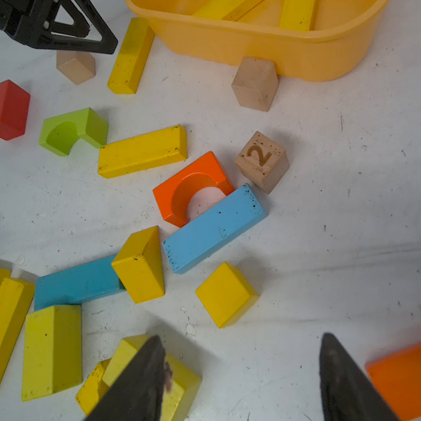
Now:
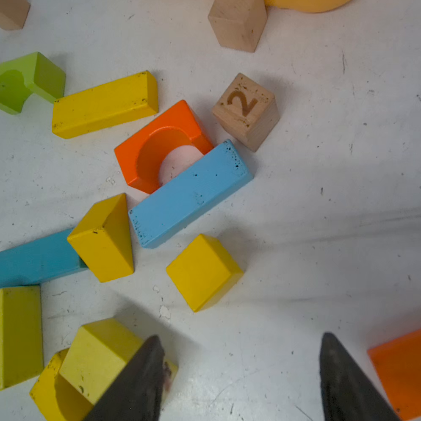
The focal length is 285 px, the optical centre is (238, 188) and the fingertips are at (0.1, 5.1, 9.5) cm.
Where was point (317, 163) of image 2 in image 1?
[320, 204]
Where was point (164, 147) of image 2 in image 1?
[193, 188]
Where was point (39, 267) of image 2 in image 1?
[83, 288]
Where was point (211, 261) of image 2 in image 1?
[234, 285]
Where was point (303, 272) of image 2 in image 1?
[310, 296]
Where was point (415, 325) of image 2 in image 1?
[404, 343]
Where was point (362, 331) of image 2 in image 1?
[359, 348]
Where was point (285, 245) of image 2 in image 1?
[294, 273]
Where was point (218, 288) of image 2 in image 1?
[238, 309]
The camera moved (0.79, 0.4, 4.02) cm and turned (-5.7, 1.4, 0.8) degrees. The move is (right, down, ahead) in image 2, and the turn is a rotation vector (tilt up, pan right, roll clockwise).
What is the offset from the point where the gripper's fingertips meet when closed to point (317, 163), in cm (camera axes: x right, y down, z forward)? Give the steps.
Same point in image 1: (320, 204)
Lens distortion: small, but non-square pixels can throw off triangulation
Depth ≈ 18.8 cm
Right of the camera = (x − centre x) × depth / focal length = (317 − 238) × 18.8 / 285 = 5.2 cm
Down from the camera = (y − centre y) × depth / focal length = (163 − 188) × 18.8 / 285 = -1.6 cm
From the fingertips = (right, down, depth) − fingertips = (5.2, -1.6, 18.8) − (0.1, 5.1, 9.5) = (5.1, -6.7, 9.3) cm
Between the fingers? no
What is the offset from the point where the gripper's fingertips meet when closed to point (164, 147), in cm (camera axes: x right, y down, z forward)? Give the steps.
Same point in image 1: (193, 188)
Lens distortion: small
Corrected for the turn = (193, 188) rotated by (5.7, -1.4, -0.8) degrees = (185, 160)
Disparity in x = 185 − 164 = 21 px
Pixels from centre = 185 − 238 = -53 px
Depth = (focal length × move right − pixels from centre × move ahead) / disparity = (285 × 0.79 − (-53) × 4.02) / 21 = (225.15 − (-213.06)) / 21 = 438.21 / 21 = 20.9 cm
Right of the camera ≈ -5.4 cm
Down from the camera ≈ -2.8 cm
From the fingertips = (right, down, depth) − fingertips = (-5.4, -2.8, 20.9) − (0.1, 5.1, 9.5) = (-5.5, -7.9, 11.4) cm
Between the fingers? no
